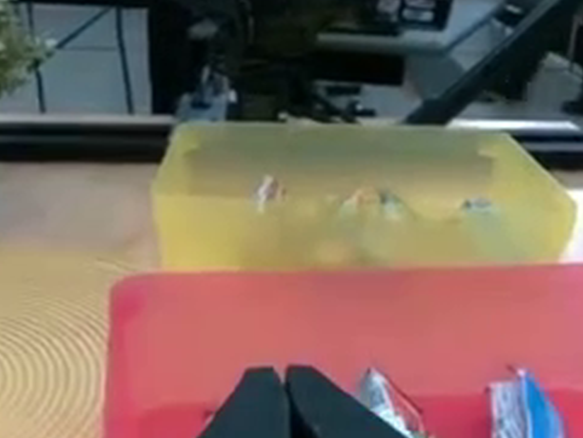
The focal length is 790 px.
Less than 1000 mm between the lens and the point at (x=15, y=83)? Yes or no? yes
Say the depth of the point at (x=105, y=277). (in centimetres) About 50.4 cm from the camera.
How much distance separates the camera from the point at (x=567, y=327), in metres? Its depth is about 0.401 m.
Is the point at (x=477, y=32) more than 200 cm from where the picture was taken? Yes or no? no
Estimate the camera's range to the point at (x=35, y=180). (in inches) 26.8 in or so.
